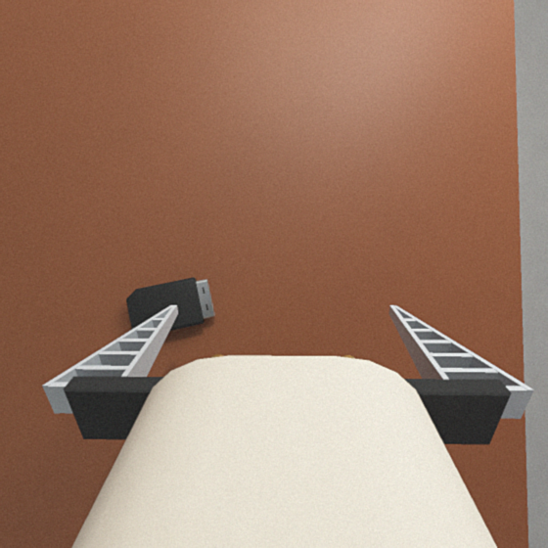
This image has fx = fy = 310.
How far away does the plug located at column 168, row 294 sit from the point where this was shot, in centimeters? 16.8
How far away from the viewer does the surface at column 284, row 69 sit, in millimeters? 191
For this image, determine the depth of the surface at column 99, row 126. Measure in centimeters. 17.6
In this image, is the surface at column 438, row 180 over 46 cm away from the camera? No
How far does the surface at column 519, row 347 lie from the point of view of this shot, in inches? 8.0
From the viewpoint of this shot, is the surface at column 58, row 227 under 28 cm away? Yes
